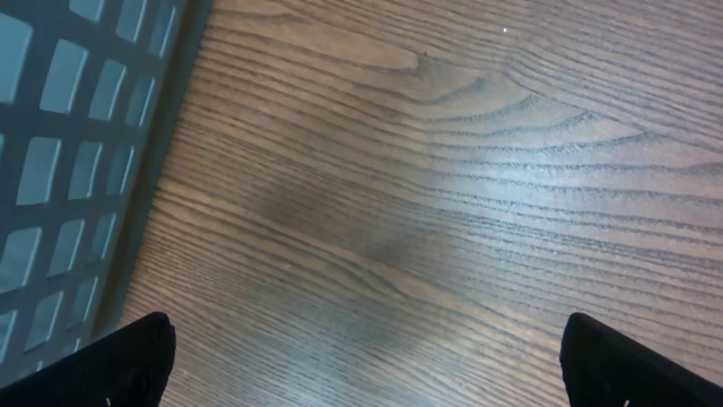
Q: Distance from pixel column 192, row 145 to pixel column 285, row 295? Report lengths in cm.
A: 11.2
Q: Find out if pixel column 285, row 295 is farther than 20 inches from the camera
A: Nope
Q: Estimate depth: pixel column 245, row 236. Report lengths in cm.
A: 23.1
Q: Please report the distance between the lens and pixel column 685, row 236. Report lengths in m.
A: 0.202
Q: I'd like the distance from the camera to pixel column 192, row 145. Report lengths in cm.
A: 23.2
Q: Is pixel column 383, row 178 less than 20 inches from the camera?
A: Yep
